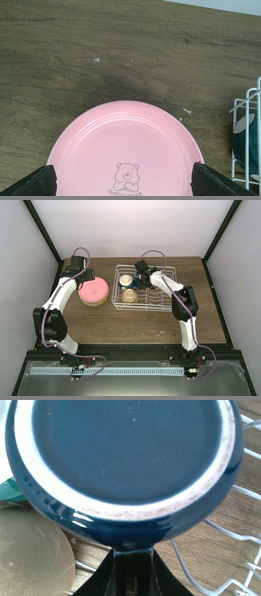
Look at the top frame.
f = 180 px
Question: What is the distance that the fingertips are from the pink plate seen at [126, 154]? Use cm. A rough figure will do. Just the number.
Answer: 15

